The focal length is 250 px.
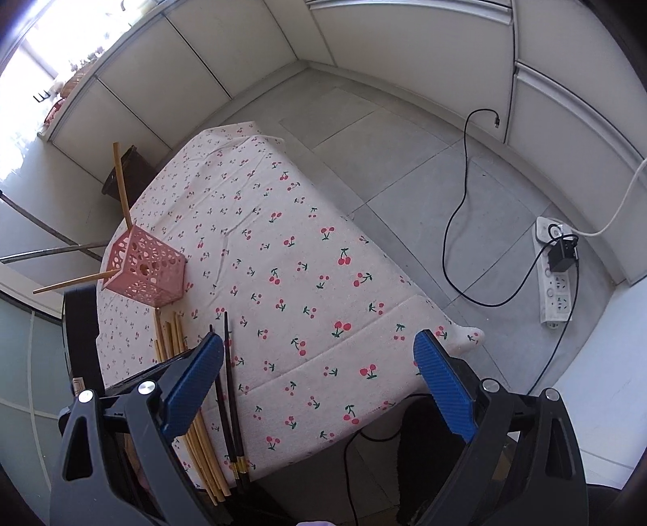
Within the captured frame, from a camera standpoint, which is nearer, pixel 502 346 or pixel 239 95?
pixel 502 346

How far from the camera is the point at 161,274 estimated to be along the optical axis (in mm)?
275

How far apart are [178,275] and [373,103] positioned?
31.78 inches

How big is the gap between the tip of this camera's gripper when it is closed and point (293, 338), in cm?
10.2

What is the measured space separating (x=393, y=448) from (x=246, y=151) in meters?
0.591

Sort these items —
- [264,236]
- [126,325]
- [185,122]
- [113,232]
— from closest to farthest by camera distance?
[264,236] < [126,325] < [113,232] < [185,122]

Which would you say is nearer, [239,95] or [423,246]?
[423,246]

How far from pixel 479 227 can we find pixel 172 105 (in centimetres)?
131.1

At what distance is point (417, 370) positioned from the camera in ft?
0.573

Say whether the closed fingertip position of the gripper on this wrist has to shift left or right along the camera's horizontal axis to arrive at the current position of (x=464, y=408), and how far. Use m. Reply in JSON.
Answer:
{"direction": "right", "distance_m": 0.046}

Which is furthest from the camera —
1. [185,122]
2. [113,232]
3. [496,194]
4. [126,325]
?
[185,122]

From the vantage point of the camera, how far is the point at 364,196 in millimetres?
575

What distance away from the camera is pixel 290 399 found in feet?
0.658

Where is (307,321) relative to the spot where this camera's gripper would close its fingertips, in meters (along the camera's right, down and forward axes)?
(-0.012, 0.012, 0.096)

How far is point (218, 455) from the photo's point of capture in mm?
199

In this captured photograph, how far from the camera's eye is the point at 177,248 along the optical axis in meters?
0.352

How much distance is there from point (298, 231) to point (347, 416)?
0.190 meters

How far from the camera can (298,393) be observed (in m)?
0.201

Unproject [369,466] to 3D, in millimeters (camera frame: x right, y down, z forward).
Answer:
(94, 373, 351)

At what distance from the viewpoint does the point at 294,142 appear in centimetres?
76.6

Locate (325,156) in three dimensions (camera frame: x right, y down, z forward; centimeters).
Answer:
(1.9, -32.4, 67.9)

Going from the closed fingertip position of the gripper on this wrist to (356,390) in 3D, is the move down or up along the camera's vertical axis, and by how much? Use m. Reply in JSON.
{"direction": "down", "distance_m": 0.064}

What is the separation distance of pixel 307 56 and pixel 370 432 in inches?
55.21

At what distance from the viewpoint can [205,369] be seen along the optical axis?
89mm

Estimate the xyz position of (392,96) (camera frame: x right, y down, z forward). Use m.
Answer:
(0.258, -0.601, 0.696)

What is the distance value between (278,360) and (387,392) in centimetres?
10.3
